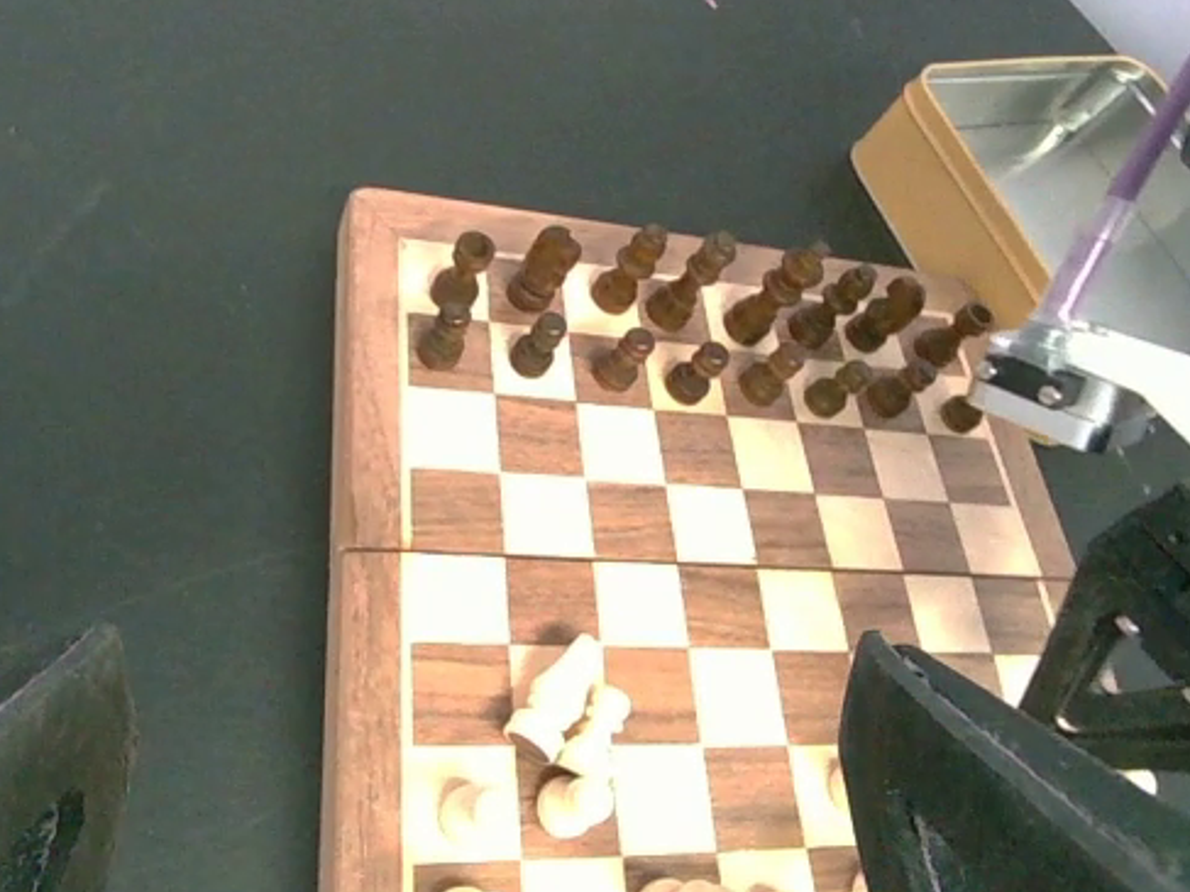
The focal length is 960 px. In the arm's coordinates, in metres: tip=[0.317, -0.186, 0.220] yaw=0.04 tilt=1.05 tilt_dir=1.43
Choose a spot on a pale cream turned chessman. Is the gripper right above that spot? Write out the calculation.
Pale cream turned chessman: at (555, 705)
Spot straight below the gripper: (270, 872)
Error right in the picture ≈ 0.071 m
Error up in the picture ≈ 0.042 m
Picture right, in the arm's axes = (cos(yaw), sin(yaw)) = (cos(0.04), sin(0.04)) = (0.999, 0.040)
Picture up, in the arm's axes = (-sin(yaw), cos(yaw)) = (-0.040, 0.999)
Move = error right × picture right + error up × picture up = 0.071 × (0.999, 0.040) + 0.042 × (-0.040, 0.999) = (0.069, 0.045) m
New position = tip + move = (0.317, -0.186) + (0.069, 0.045) = (0.386, -0.141) m
Length of the move = √(0.069² + 0.045²) = 0.082 m
Lined up (within 0.02 m)? 0.082 ≥ 0.02, so no
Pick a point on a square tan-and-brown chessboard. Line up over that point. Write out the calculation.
Square tan-and-brown chessboard: at (729, 538)
Spot straight below the gripper: (270, 872)
Error right in the picture ≈ 0.141 m
Error up in the picture ≈ 0.106 m
Picture right, in the arm's axes = (cos(yaw), sin(yaw)) = (cos(0.04), sin(0.04)) = (0.999, 0.040)
Picture up, in the arm's axes = (-sin(yaw), cos(yaw)) = (-0.040, 0.999)
Move = error right × picture right + error up × picture up = 0.141 × (0.999, 0.040) + 0.106 × (-0.040, 0.999) = (0.137, 0.112) m
New position = tip + move = (0.317, -0.186) + (0.137, 0.112) = (0.454, -0.074) m
Length of the move = √(0.137² + 0.112²) = 0.177 m
Already lined up (within 0.02 m)? 0.177 ≥ 0.02, so no
